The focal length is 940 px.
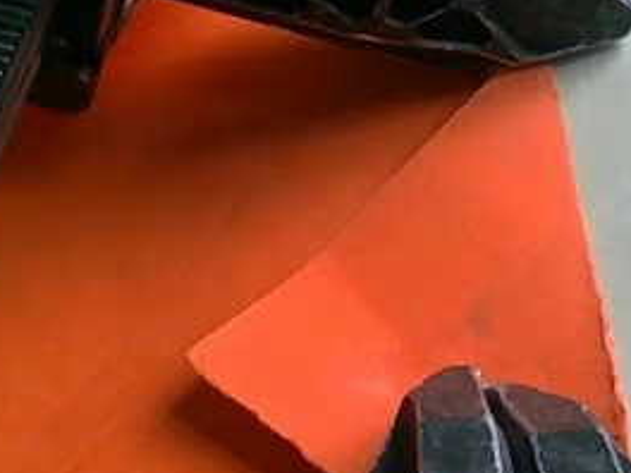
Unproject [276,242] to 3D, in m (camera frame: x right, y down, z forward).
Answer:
(-0.005, 0.001, 0.123)

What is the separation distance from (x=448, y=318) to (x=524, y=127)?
0.036 meters

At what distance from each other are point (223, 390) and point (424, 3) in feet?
0.188

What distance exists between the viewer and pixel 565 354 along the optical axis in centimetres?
10.3

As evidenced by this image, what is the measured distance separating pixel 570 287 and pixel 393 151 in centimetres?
3.5

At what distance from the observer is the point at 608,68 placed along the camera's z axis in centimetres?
13.6

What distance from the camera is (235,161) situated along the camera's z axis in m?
0.138

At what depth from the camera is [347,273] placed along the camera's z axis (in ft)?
0.383

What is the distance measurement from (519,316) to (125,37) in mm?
80

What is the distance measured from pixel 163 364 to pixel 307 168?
1.44 inches

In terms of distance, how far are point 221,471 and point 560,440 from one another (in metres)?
0.043

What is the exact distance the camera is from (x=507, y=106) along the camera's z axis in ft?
0.440

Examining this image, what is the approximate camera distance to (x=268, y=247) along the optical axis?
4.84 inches

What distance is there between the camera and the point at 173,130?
0.467 feet

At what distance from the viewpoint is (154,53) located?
0.492ft

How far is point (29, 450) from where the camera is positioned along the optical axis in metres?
0.109

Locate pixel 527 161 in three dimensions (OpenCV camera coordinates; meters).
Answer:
(0.029, -0.010, 0.127)

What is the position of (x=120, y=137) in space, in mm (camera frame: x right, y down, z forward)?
(-28, -14, 142)
